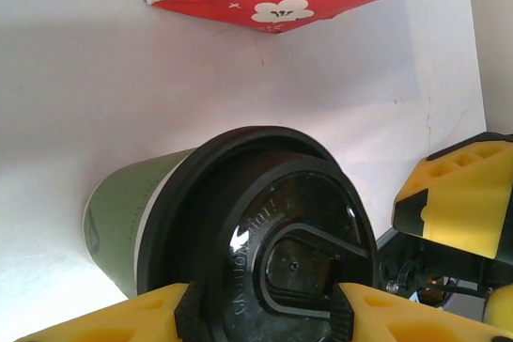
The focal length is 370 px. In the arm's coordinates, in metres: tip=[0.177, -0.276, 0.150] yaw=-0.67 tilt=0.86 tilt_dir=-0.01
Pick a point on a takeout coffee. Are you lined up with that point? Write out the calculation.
Takeout coffee: at (276, 268)
Where the gripper would land if lowered straight down: (243, 294)
Gap right in the image ≈ 0.015 m
Gap up in the image ≈ 0.004 m
Image right, in the arm's axes = (cos(yaw), sin(yaw)) = (cos(-0.67), sin(-0.67)) = (0.784, -0.621)
Image up, in the arm's axes = (-sin(yaw), cos(yaw)) = (0.621, 0.784)
Move = gap right × image right + gap up × image up = 0.015 × (0.784, -0.621) + 0.004 × (0.621, 0.784) = (0.014, -0.006) m
New position = tip + move = (0.177, -0.276) + (0.014, -0.006) = (0.191, -0.282) m
Length of the move = √(0.014² + (-0.006)²) = 0.015 m
Lined up (within 0.02 m)? 0.015 < 0.02, so yes
